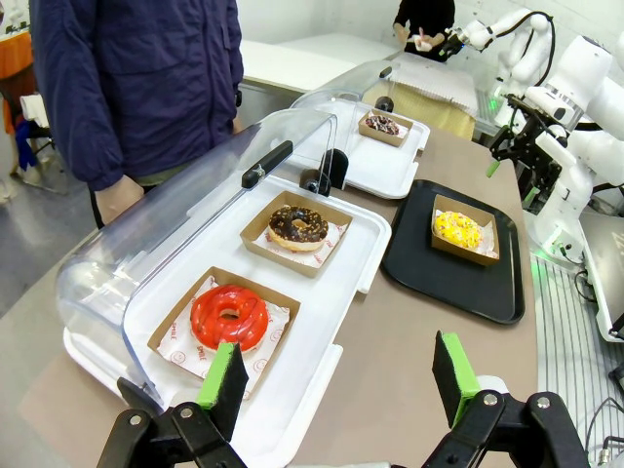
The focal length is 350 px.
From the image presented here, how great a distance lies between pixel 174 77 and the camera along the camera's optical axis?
1.714 ft

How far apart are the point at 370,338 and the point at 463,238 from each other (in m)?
0.284

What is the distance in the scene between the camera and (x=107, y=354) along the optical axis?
1.001ft

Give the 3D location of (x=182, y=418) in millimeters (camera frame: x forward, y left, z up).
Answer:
(91, 40, -49)

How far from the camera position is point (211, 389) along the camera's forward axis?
4.28 inches

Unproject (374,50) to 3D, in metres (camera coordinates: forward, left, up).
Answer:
(2.182, -0.393, 1.425)

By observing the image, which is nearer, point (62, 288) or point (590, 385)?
point (62, 288)

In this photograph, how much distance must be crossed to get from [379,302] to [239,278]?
0.202 metres

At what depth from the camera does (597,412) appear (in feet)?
1.732

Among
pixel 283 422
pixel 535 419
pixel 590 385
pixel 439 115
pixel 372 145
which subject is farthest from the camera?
pixel 439 115

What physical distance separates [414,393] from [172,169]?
569 mm

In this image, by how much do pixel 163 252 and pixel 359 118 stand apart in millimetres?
776

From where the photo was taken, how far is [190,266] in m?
0.485

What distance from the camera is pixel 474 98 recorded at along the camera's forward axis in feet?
6.366

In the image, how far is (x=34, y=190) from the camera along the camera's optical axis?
5.700 ft

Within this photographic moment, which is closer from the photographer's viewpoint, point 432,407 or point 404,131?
point 432,407

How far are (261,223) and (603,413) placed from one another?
0.817 m

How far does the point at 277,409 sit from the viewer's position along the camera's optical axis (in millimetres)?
357

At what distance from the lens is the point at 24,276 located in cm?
130.3

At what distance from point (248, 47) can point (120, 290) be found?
183.6cm

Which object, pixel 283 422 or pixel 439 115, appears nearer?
pixel 283 422

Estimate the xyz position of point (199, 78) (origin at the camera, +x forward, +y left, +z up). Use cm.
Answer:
(57.1, 22.1, 32.1)

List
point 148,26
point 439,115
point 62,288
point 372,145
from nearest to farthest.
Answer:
point 62,288 → point 148,26 → point 372,145 → point 439,115
